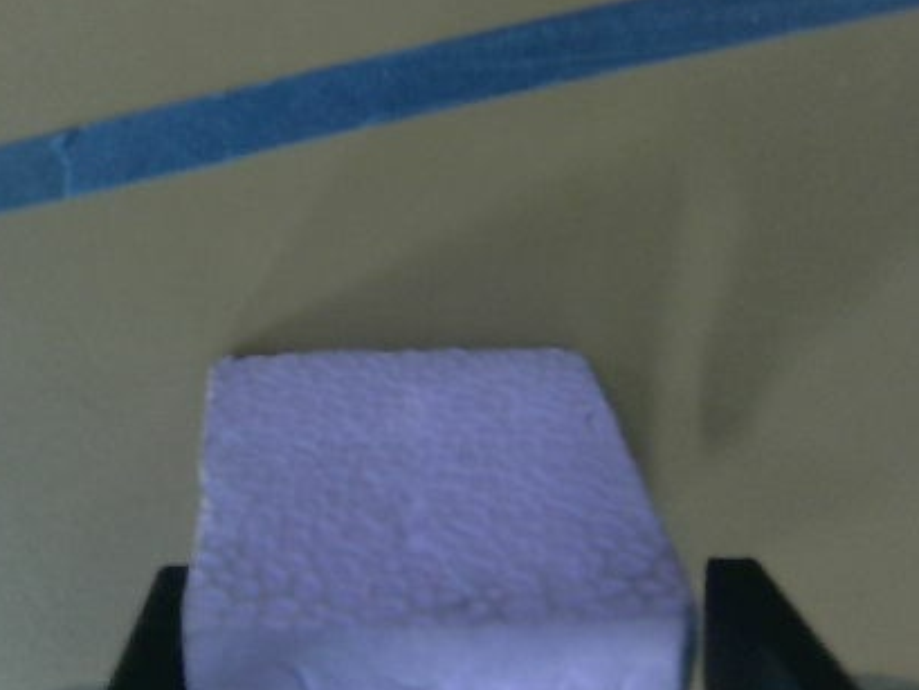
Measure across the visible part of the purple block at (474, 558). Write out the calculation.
True span ≈ 5.6 cm
Endpoints: (194, 558), (677, 558)
Span in the image = 677 - 194 = 483 px
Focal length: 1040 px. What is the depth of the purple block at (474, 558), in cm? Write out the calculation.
Depth = focal length * true span / span in the image = 1040 * 5.6 / 483 = 12.1 cm
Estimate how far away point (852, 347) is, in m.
0.173
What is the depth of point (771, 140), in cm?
15.8
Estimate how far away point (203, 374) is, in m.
0.167
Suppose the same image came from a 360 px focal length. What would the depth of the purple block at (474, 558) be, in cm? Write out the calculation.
Depth = focal length * true span / span in the image = 360 * 5.6 / 483 = 4.2 cm
